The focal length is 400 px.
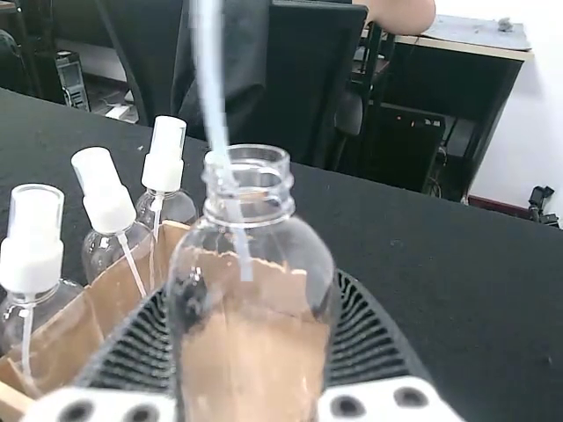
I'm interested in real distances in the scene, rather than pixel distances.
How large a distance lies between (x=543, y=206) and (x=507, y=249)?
1.06 m

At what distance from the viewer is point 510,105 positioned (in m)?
1.39

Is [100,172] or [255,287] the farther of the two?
[100,172]

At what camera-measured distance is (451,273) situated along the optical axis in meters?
0.33

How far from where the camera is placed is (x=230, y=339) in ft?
0.33

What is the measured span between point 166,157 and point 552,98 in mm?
1491

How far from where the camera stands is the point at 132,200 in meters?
0.39

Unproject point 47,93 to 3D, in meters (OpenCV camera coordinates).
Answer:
(-0.976, -0.485, 1.710)

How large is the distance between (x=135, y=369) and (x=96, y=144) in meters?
0.44

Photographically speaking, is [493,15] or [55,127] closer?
[55,127]

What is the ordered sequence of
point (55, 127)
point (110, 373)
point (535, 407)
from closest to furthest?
point (110, 373)
point (535, 407)
point (55, 127)

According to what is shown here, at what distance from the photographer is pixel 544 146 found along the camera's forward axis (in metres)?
1.37

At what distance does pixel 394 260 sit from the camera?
337 millimetres

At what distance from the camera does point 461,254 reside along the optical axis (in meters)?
0.35

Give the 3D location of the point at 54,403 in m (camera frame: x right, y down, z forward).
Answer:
(-0.040, 0.035, 0.072)

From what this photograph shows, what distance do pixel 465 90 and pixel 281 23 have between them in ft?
3.43

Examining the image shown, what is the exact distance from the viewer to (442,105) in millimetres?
1459

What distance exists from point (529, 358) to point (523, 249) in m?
0.12

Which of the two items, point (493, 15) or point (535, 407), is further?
point (493, 15)

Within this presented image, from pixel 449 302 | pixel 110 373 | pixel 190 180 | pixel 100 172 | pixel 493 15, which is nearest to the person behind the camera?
pixel 110 373

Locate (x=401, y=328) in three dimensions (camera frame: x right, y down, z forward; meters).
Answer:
(0.089, 0.086, 0.284)

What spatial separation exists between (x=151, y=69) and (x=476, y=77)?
1147mm

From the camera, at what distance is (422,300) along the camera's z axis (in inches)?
12.01
